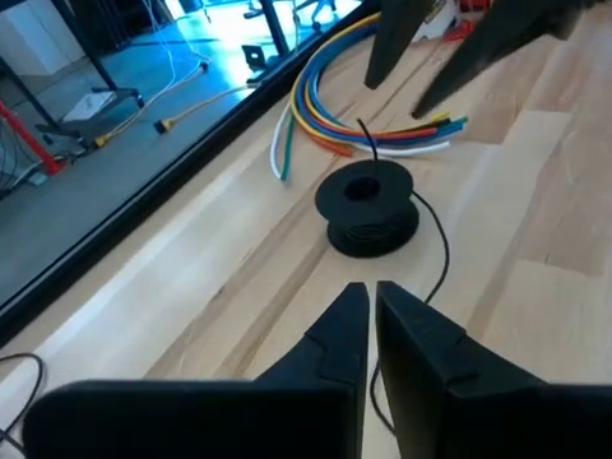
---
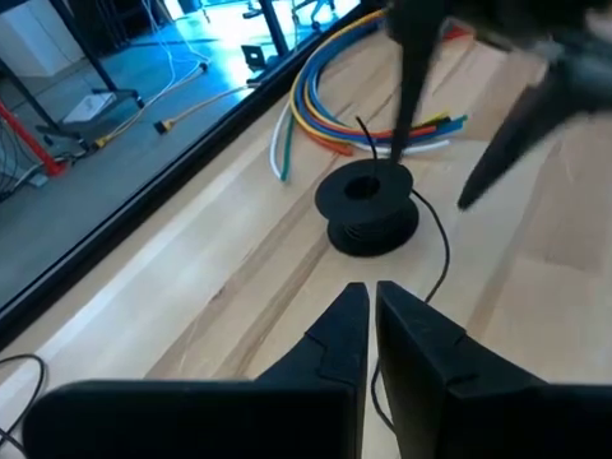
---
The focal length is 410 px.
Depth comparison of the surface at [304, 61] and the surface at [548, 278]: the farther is the surface at [304, 61].
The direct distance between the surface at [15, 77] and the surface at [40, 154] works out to 60.8 centimetres.
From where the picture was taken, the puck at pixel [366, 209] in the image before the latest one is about 26.5 centimetres away.
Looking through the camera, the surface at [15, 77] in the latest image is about 292.3 centimetres away.
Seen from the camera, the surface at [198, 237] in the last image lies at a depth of 35.6 centimetres.
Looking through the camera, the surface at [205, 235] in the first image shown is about 35.6 centimetres away.
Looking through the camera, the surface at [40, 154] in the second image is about 282.2 centimetres away.
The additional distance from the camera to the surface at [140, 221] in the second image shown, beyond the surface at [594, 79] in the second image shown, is 23.3 centimetres.
